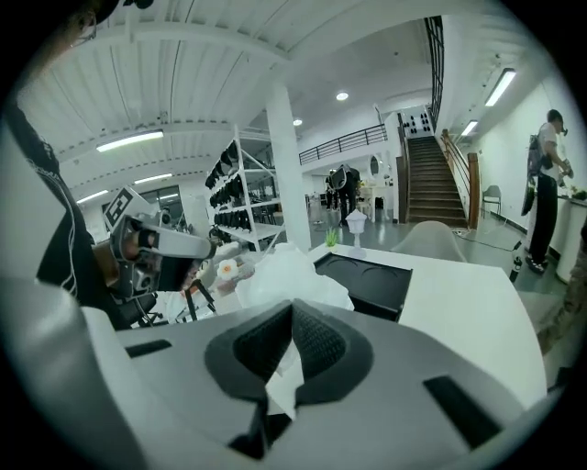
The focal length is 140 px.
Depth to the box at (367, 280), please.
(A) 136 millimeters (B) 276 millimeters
(B) 276 millimeters
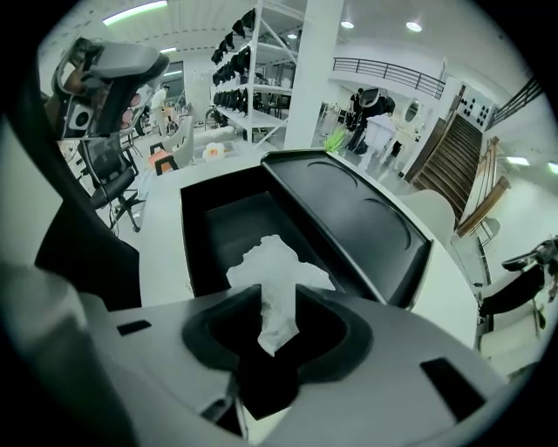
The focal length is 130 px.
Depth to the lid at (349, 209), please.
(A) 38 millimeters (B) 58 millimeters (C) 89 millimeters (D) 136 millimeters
(D) 136 millimeters
